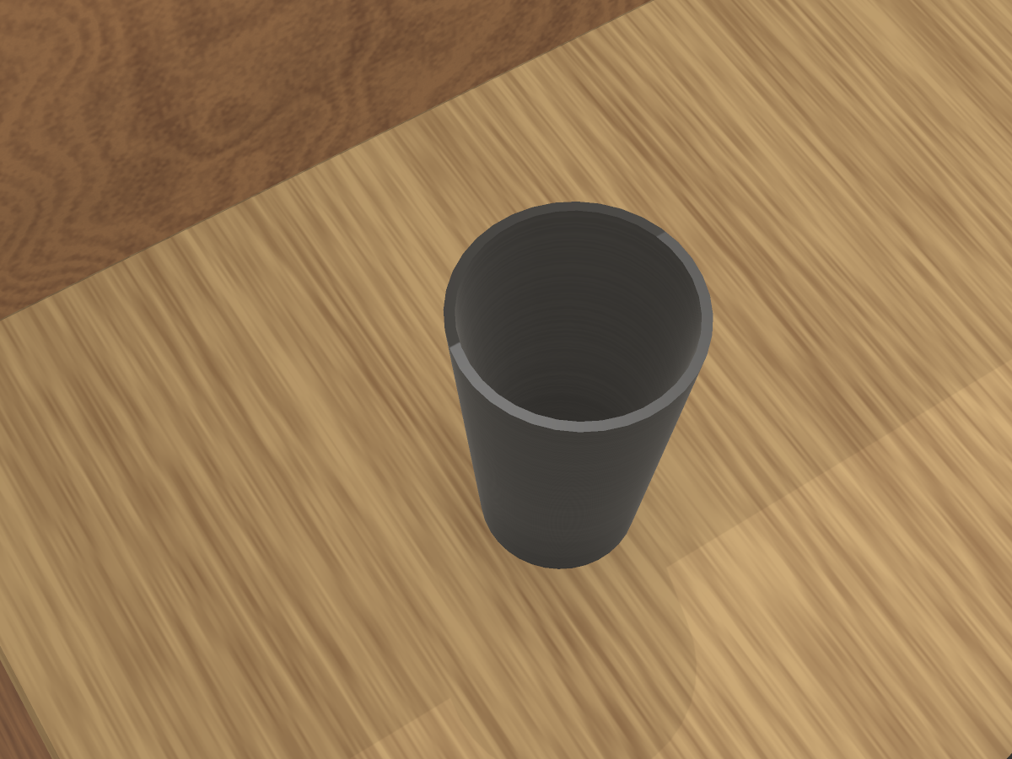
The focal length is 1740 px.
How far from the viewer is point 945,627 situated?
0.537 m

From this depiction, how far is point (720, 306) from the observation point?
593 millimetres

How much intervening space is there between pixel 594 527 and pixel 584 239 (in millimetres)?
88

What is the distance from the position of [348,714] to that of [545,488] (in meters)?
0.099

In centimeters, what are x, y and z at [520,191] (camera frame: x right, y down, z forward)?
(0.5, -6.7, 61.5)

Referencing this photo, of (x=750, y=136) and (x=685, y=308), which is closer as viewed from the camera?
(x=685, y=308)

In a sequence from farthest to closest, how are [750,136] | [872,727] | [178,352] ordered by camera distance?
1. [750,136]
2. [178,352]
3. [872,727]

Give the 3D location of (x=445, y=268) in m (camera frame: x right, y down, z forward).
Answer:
(-0.021, -0.038, 0.598)

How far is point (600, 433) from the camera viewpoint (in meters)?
0.442

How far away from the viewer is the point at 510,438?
0.457 meters

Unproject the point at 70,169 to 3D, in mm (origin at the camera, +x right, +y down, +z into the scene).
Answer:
(-152, -74, 607)

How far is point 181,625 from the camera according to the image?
0.532 m

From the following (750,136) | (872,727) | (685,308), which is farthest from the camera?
(750,136)

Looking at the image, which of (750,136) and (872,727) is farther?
(750,136)

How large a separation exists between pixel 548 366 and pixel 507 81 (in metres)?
0.150

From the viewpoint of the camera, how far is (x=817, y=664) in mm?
530

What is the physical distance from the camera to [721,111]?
0.634 meters

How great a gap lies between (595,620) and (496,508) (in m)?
0.050

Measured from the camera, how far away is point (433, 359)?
580 millimetres

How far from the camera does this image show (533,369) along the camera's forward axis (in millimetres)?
532

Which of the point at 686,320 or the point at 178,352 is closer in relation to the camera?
the point at 686,320
